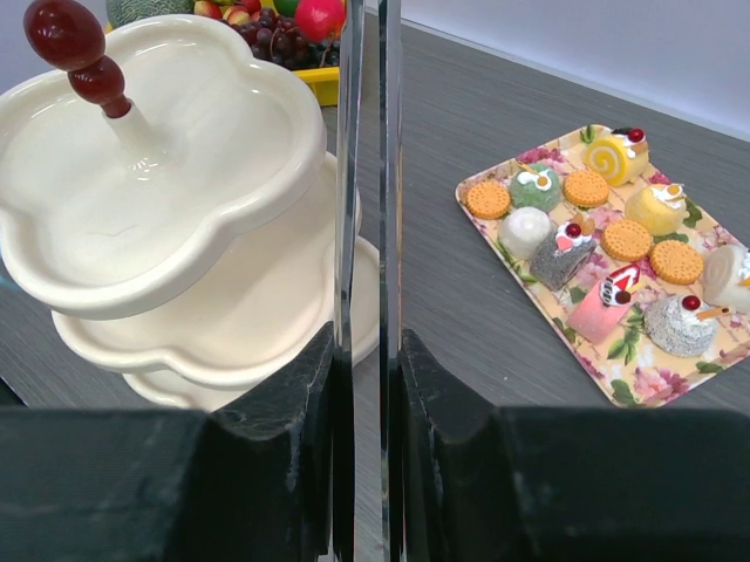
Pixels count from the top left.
Q1. Length of the pink pastry? (in inches)
A1. Somewhere around 3.0 inches.

Q2. Is it the pink pastry or the red knob at column 63, row 32 that's farther from the camera?
A2. I'd go with the pink pastry.

Q3. How long would a straight line from the floral tray at column 636, row 375 to the red knob at column 63, row 32 be? (in inches)
A3. Somewhere around 18.2 inches.

